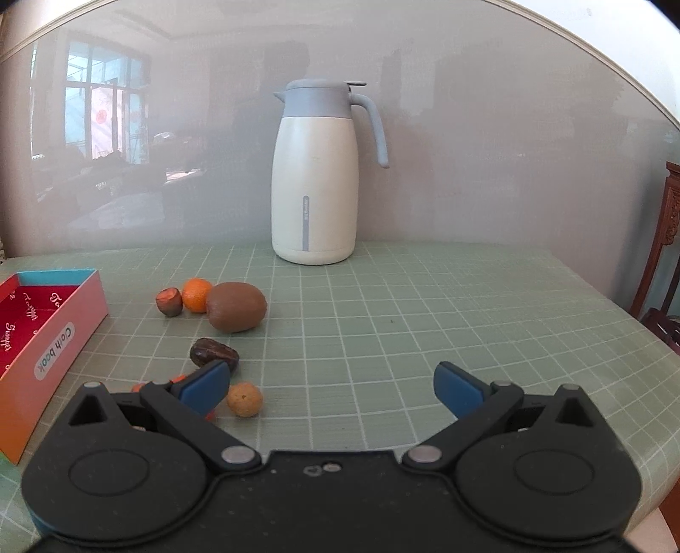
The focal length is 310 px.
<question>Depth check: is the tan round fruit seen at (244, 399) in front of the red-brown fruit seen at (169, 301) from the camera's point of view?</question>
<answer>yes</answer>
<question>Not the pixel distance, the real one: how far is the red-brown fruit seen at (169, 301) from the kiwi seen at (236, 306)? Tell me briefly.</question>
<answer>8.9 cm or so.</answer>
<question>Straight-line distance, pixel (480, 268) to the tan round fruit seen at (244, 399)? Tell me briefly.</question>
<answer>Somewhere around 42.7 cm.</answer>
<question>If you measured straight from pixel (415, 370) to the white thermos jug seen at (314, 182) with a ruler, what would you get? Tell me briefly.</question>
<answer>Around 27.2 cm.</answer>
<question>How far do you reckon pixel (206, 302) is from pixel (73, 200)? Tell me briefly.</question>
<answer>Best guess: 49.2 cm.</answer>
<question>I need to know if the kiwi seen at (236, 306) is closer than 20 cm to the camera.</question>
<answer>no</answer>
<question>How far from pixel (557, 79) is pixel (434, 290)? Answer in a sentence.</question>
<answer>I'd say 58.7 cm.</answer>
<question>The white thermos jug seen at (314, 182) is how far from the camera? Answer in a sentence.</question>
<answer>The depth is 40.7 cm.</answer>
